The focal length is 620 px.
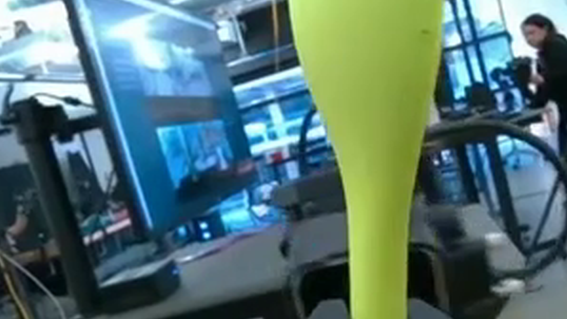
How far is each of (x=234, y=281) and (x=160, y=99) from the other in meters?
0.349

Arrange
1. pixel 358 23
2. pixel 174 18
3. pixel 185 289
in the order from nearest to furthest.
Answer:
pixel 358 23 < pixel 185 289 < pixel 174 18

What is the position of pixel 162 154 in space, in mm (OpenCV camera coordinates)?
(-202, -6, 1059)

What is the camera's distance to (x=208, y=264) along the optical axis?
4.074ft

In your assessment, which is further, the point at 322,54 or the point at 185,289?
the point at 185,289

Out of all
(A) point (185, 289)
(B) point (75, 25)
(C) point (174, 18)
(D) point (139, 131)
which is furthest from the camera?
(C) point (174, 18)

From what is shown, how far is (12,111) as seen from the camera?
1.089m

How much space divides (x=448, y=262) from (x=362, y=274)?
9.6 cm

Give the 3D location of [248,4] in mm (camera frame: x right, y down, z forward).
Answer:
(-292, -1319, 5454)

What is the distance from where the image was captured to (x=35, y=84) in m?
5.539

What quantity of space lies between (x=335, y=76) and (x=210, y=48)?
1402 mm

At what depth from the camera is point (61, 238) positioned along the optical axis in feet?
3.572

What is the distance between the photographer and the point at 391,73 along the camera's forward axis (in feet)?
0.288

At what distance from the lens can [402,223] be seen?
3.60 inches

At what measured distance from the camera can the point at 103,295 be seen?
3.530ft

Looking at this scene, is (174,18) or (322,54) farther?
(174,18)

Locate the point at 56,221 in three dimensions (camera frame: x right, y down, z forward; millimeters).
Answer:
(-395, 109, 1091)

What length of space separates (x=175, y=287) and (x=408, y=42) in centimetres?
106.7

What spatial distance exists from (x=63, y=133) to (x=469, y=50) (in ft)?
14.879

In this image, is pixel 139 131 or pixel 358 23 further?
pixel 139 131

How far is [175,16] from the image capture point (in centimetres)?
131.0

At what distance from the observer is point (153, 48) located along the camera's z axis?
1.144m
